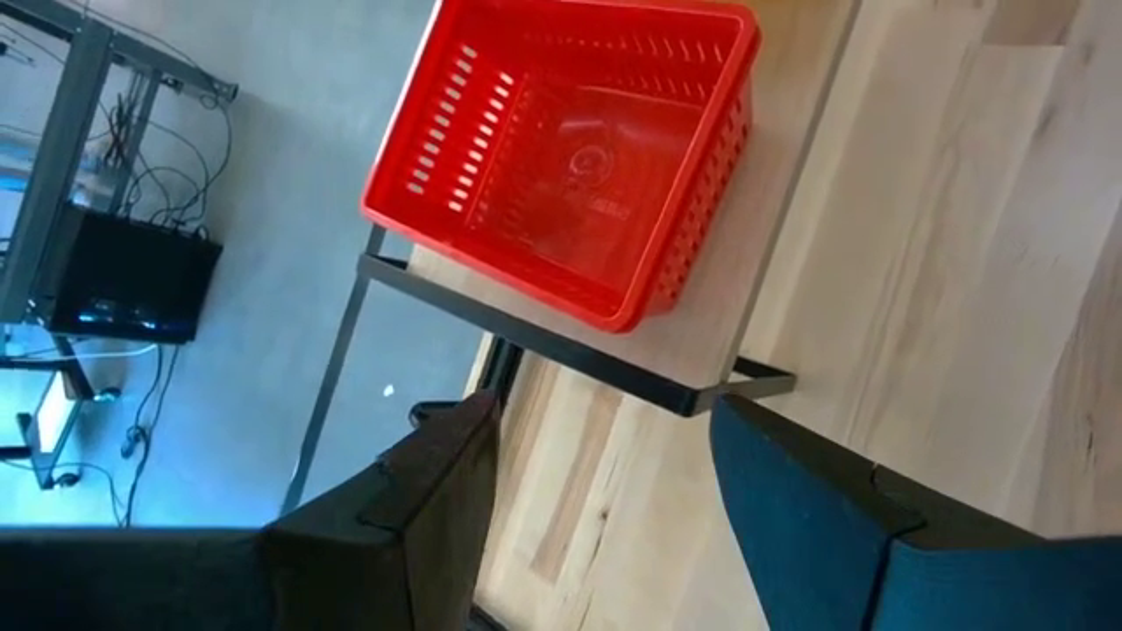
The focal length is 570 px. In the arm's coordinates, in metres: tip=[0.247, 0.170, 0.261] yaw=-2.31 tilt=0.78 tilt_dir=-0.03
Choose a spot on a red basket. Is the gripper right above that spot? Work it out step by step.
Red basket: pixel (567, 139)
Where the gripper would land: (835, 435)
Offset right in the image ≈ -0.088 m
Offset up in the image ≈ 0.144 m
Image right, in the arm's axes = (cos(yaw), sin(yaw)) = (cos(-2.31), sin(-2.31)) = (-0.674, -0.739)
Image up, in the arm's axes = (-sin(yaw), cos(yaw)) = (0.739, -0.674)
Move = offset right × image right + offset up × image up = -0.088 × (-0.674, -0.739) + 0.144 × (0.739, -0.674) = (0.166, -0.032) m
Target = tip + move = (0.247, 0.170) + (0.166, -0.032) = (0.413, 0.138) m
Length of the move = √(0.166² + (-0.032)²) = 0.169 m
Lined up (within 0.02 m)? 0.169 ≥ 0.02, so no
